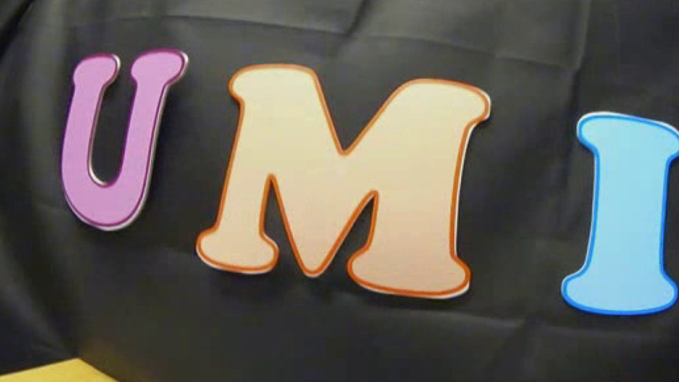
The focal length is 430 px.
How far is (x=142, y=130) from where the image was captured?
1.847 feet

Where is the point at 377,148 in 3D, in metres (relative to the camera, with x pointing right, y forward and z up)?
(0.046, 0.515, 0.058)

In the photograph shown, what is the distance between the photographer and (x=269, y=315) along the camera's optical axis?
52.8 cm

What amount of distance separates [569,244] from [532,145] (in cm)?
15.2

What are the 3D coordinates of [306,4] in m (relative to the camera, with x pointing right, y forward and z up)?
(-0.073, 0.587, 0.316)

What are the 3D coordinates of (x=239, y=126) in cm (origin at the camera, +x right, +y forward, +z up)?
(-13.9, 55.2, 9.6)

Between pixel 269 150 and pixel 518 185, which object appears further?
pixel 269 150

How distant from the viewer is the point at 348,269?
501 millimetres

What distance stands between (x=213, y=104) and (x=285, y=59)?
121 mm

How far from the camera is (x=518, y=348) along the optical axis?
1.455 feet

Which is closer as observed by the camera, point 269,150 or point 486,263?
point 486,263

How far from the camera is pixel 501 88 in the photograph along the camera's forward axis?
509 millimetres

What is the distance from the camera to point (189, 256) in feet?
1.826

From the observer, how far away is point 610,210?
43.9 cm

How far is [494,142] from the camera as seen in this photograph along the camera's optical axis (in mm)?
493

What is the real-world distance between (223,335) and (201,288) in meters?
0.078

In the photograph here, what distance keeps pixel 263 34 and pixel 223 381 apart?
56.3 cm

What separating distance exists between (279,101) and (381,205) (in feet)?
0.687

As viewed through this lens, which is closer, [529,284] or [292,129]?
[529,284]

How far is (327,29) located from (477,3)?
0.733 ft

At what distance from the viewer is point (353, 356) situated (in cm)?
49.8
